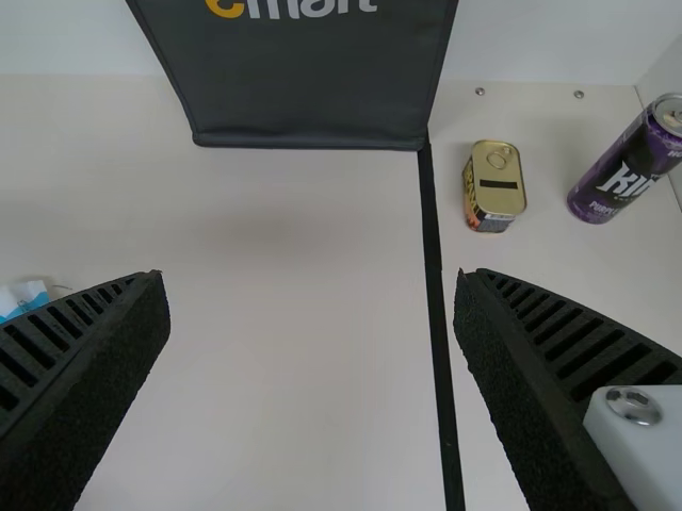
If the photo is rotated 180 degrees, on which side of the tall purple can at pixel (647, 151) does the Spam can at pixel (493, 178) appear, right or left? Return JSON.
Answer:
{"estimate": "right"}
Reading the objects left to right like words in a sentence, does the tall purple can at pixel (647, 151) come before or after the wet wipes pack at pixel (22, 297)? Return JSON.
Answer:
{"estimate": "after"}
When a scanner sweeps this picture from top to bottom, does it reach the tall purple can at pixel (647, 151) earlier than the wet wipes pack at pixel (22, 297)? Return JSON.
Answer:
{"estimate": "yes"}
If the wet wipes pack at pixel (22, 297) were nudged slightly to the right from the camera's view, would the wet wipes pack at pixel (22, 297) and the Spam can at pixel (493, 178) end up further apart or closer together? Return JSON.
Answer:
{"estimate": "closer together"}
